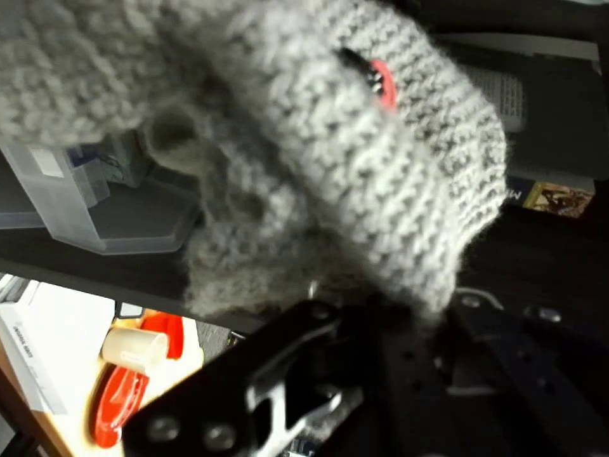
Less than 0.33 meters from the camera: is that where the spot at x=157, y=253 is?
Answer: nope
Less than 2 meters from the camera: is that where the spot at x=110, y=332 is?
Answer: yep
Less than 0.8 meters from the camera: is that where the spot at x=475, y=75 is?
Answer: yep
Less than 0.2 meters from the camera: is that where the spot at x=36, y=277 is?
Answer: nope
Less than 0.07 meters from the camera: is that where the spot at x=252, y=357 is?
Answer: nope
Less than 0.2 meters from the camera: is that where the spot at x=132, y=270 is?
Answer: nope
